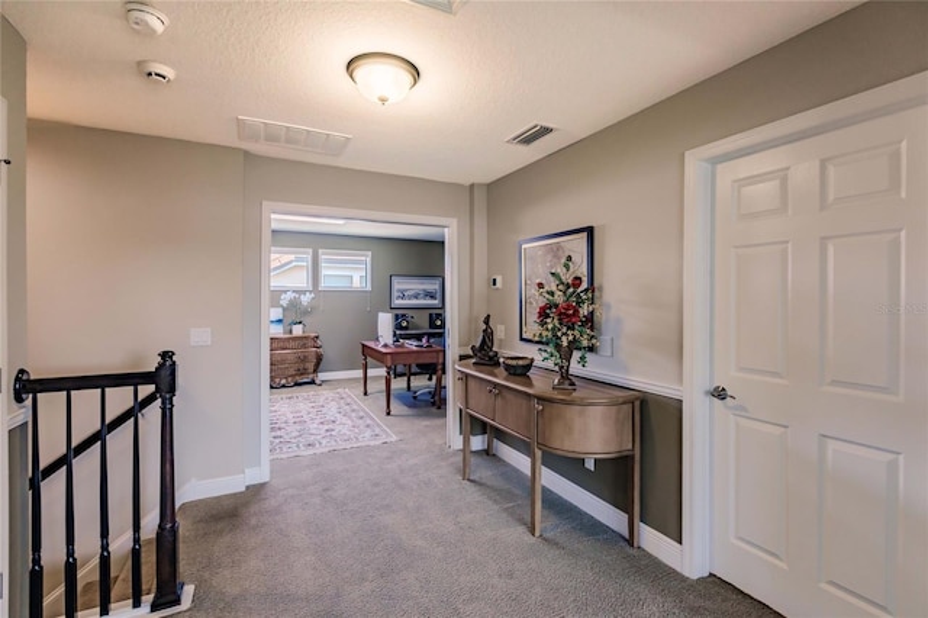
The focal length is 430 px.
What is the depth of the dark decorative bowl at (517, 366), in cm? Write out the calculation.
Edge pixels: (501, 363), (533, 365)
True size: about 22.4 cm
Size in pixels = sqrt((533 - 501)^2 + (365 - 363)^2) = 32 px
Distance from the camera = focal length * true size / size in pixels = 430 * 22.4 / 32 = 301.0 cm
